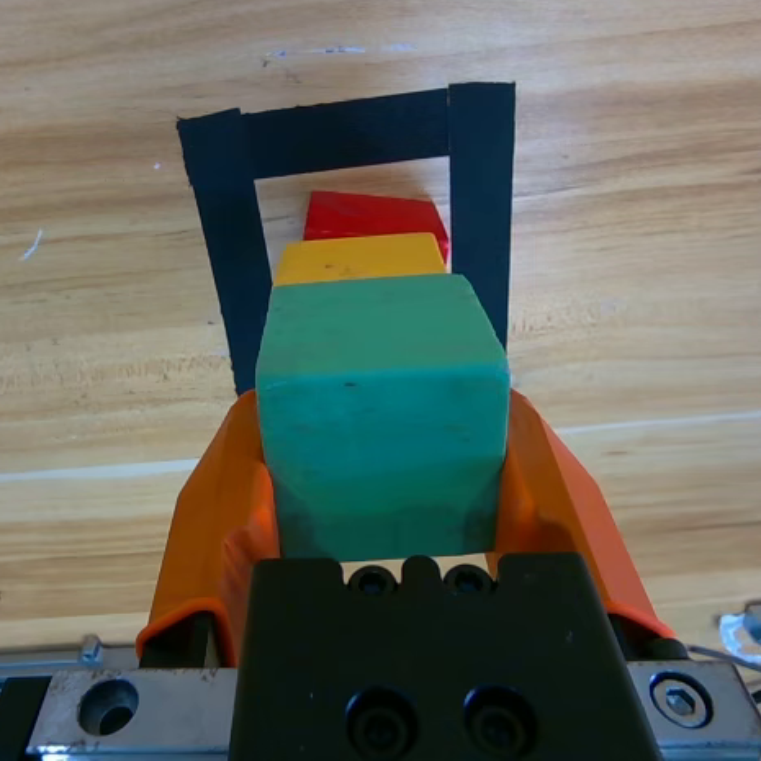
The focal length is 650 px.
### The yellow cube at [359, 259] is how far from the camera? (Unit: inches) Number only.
6.2

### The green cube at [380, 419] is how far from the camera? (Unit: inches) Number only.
4.3

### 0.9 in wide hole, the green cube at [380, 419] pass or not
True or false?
False

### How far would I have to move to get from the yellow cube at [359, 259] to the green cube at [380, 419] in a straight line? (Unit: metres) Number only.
0.061

